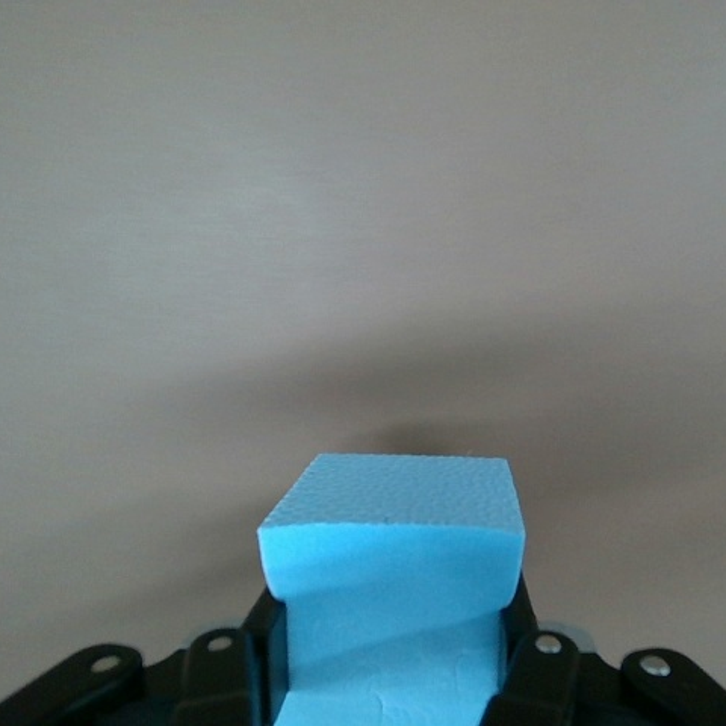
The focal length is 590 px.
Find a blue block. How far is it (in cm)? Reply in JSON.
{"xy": [392, 552], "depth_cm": 13.1}
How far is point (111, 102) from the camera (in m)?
0.238
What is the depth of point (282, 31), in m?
0.247
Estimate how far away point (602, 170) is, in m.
0.277
